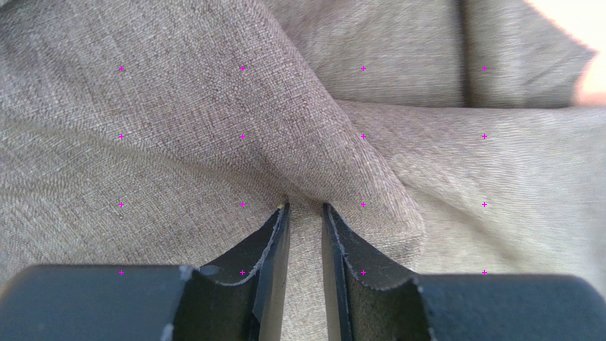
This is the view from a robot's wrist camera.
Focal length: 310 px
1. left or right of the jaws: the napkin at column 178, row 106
left
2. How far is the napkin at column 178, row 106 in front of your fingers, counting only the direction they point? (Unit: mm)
~23 mm
